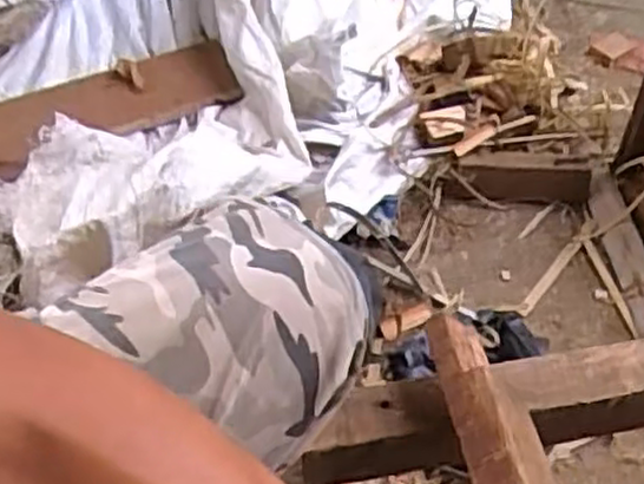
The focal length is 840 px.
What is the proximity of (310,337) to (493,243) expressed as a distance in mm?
693

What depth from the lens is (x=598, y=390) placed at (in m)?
0.533

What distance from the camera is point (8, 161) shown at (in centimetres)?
116.1

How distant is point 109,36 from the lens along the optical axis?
1.320 m

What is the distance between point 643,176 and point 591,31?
44.8cm

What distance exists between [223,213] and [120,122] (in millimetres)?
790

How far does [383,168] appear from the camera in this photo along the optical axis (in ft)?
3.713

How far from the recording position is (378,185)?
112.7 cm

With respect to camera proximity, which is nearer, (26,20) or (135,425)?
(135,425)

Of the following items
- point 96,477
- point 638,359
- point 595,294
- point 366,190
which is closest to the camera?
point 96,477

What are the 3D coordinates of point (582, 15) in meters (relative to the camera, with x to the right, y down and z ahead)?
(0.474, -0.413, 1.468)

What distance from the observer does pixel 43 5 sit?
144.2 centimetres

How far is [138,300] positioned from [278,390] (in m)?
0.084

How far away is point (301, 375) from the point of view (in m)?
0.444

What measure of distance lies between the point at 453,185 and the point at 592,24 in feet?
1.738

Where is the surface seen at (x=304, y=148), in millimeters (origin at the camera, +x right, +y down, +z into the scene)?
(-20, -125, 1118)

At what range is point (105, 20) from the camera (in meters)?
1.320

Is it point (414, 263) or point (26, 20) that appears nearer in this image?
point (414, 263)

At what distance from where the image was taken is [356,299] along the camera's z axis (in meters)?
0.461

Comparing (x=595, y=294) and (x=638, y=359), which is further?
(x=595, y=294)

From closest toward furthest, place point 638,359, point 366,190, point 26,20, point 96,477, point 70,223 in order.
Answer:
point 96,477
point 638,359
point 70,223
point 366,190
point 26,20

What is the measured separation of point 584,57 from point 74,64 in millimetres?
819

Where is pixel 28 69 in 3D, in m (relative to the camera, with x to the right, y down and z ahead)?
(-0.408, -0.246, 1.252)
